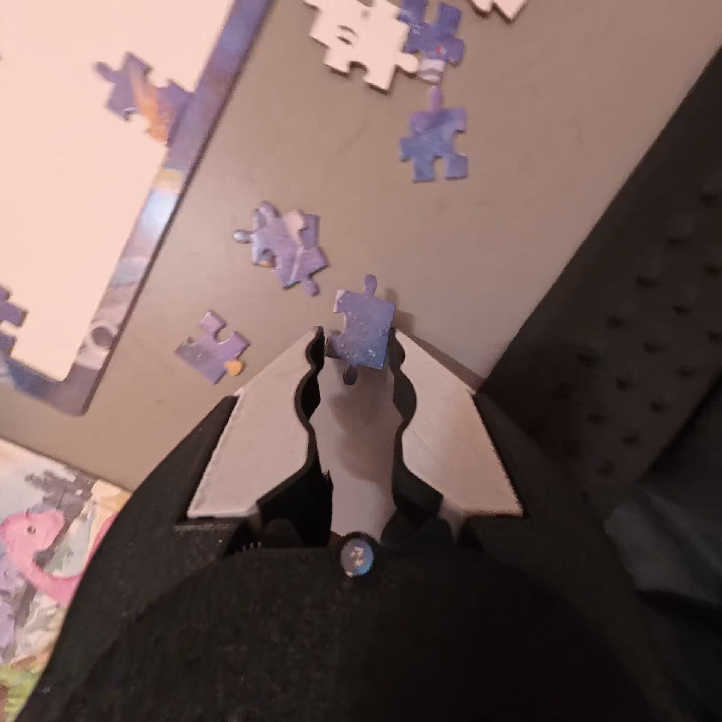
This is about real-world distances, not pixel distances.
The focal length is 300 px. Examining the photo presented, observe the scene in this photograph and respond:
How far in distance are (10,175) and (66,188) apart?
0.086 feet

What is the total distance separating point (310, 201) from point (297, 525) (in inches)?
7.08

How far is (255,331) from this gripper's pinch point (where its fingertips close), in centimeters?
5.8

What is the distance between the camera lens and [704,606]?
18.6 centimetres

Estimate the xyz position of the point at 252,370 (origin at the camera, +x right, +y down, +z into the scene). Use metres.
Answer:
(-0.060, 0.005, 0.168)

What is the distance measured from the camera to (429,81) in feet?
0.47

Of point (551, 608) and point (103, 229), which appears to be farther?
point (103, 229)

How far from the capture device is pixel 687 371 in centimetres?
15.0

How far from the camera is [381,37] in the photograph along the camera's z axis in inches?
5.43

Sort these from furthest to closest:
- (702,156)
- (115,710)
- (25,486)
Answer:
(25,486), (702,156), (115,710)

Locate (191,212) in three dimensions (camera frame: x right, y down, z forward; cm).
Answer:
(-8.6, -7.5, 15.3)

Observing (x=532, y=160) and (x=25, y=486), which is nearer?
(x=532, y=160)

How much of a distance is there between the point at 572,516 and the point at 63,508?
0.843 ft

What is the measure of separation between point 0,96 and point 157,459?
19.1 centimetres

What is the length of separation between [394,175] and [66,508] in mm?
265

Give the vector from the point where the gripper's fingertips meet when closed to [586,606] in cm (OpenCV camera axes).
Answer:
(3.7, 5.4, -10.4)

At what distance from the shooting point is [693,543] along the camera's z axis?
17.4cm

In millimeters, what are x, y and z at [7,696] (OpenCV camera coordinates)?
(-239, 227, 205)

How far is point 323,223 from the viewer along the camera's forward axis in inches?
6.09

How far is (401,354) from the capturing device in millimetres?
118

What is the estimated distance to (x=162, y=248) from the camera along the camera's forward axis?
0.15 meters

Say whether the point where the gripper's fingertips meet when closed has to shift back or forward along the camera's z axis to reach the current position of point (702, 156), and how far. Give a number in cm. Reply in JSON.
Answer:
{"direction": "back", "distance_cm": 1.8}

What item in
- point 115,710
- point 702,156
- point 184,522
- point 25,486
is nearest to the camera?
point 115,710

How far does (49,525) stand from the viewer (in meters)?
0.18

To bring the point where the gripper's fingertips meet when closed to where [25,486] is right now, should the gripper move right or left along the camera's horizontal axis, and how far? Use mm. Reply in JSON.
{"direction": "left", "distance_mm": 197}

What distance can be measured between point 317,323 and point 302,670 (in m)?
0.14

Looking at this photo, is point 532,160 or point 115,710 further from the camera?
point 532,160
